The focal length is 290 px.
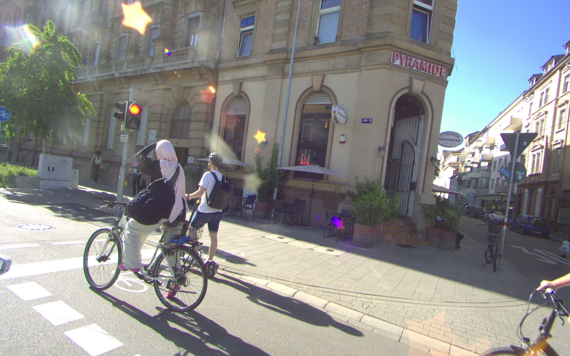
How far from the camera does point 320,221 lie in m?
10.7

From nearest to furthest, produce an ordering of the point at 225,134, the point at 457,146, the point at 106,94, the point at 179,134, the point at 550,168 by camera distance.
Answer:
the point at 457,146 → the point at 225,134 → the point at 179,134 → the point at 106,94 → the point at 550,168

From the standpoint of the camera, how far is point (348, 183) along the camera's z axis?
10.1m

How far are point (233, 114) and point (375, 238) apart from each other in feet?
27.8

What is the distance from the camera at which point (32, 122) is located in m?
13.0

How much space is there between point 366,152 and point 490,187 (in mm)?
48209

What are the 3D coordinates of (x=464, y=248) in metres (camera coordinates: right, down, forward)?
(6.55, 2.23, 10.80)

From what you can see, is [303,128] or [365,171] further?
[303,128]

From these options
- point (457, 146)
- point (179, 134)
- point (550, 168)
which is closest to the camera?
point (457, 146)

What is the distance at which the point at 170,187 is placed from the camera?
318cm

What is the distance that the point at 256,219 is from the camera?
35.7 feet

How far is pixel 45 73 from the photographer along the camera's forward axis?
13.6 m

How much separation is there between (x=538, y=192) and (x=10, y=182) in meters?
40.3

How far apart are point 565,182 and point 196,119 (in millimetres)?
29931

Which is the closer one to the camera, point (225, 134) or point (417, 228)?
point (417, 228)

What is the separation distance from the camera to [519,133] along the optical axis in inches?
315

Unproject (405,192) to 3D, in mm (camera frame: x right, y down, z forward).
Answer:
(4461, 248, 10972)

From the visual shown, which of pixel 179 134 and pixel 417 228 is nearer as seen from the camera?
pixel 417 228

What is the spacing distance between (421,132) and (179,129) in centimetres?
1179

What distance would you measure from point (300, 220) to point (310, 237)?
250 cm

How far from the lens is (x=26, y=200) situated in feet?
30.7

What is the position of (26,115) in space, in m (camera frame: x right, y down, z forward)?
(-10.79, -2.80, 12.17)

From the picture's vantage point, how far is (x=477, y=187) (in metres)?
55.7
